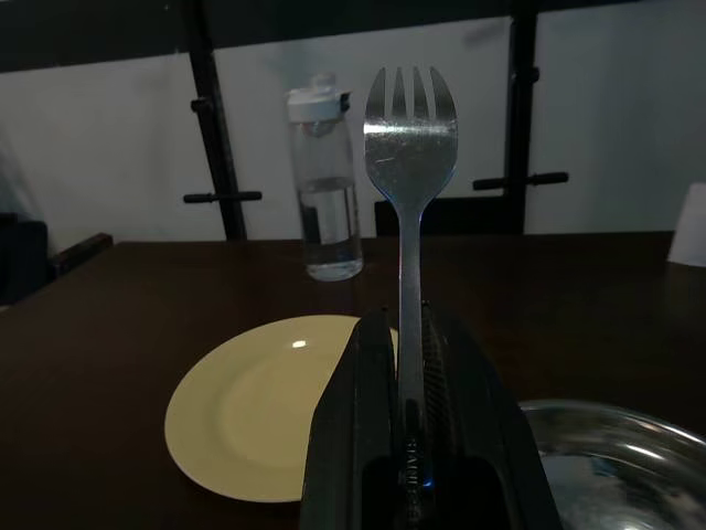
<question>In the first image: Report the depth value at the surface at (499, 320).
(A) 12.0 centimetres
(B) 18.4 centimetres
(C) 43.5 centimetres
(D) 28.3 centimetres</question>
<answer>C</answer>
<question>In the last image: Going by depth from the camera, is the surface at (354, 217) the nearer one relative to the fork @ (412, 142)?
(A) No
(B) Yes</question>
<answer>A</answer>
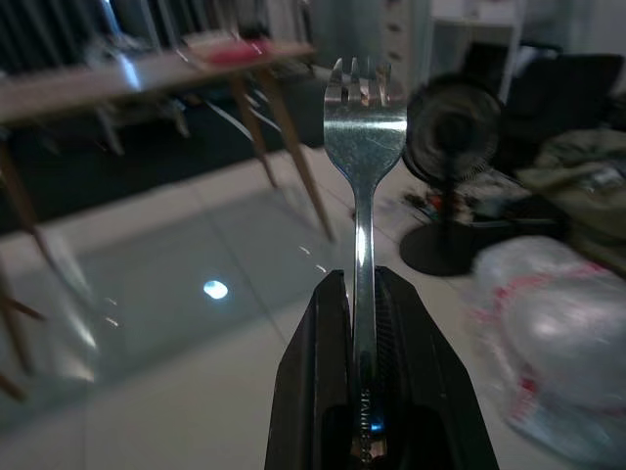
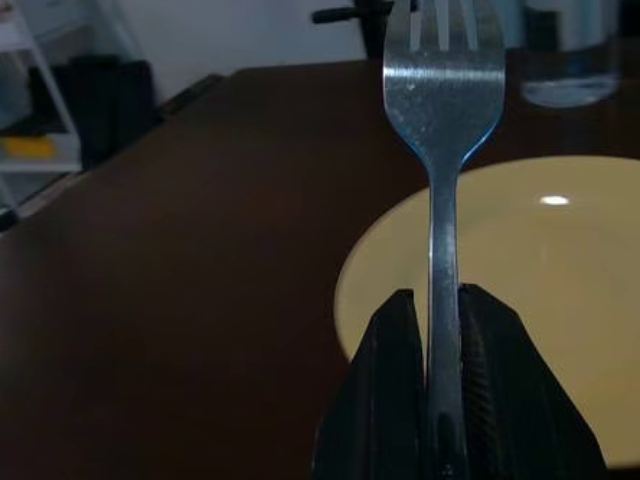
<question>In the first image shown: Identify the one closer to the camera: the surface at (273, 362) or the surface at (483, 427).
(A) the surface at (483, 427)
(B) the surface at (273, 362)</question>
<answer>A</answer>
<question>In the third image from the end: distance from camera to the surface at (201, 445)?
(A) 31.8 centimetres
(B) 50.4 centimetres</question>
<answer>A</answer>
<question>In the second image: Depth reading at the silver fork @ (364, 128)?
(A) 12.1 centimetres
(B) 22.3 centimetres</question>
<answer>A</answer>
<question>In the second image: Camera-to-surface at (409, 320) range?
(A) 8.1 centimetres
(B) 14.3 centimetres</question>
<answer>A</answer>
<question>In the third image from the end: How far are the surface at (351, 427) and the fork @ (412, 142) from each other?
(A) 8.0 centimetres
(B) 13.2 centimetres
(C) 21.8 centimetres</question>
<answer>A</answer>
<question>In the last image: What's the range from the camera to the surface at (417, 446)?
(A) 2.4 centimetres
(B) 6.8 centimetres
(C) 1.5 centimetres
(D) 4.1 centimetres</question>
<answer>B</answer>
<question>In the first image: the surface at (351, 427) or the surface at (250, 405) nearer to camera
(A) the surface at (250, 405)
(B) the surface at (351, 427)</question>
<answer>B</answer>
